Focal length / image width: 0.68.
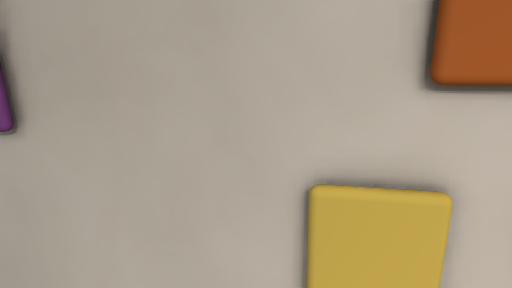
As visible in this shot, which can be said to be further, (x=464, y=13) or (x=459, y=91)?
(x=459, y=91)

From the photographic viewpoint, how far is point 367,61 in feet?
1.266

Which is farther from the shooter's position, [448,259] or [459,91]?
[448,259]

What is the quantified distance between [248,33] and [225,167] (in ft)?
0.555

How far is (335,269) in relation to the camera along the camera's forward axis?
0.436m

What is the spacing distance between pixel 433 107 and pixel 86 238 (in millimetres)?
514

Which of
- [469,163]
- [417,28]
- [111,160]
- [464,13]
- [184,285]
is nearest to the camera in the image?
[464,13]

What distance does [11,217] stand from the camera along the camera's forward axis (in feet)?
1.830

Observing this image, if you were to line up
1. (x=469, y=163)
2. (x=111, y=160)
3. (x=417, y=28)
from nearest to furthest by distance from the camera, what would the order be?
(x=417, y=28) → (x=469, y=163) → (x=111, y=160)

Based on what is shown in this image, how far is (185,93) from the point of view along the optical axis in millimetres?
439

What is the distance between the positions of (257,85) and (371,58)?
0.430ft

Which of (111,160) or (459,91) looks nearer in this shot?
(459,91)

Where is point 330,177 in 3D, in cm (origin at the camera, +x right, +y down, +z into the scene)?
(9.2, 4.1, 43.3)

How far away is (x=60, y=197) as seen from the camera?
52.6cm

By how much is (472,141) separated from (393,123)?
86 millimetres

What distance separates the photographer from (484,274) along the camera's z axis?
0.429 metres

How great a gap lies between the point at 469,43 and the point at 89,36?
1.408ft

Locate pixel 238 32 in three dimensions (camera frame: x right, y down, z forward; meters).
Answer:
(-0.020, -0.128, 0.405)

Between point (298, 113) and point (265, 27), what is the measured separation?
0.345 ft

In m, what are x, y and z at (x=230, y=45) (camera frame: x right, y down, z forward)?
(-0.030, -0.115, 0.411)

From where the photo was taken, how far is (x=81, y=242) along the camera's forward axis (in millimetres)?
543

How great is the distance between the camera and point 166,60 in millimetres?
432

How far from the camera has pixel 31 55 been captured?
46.7cm
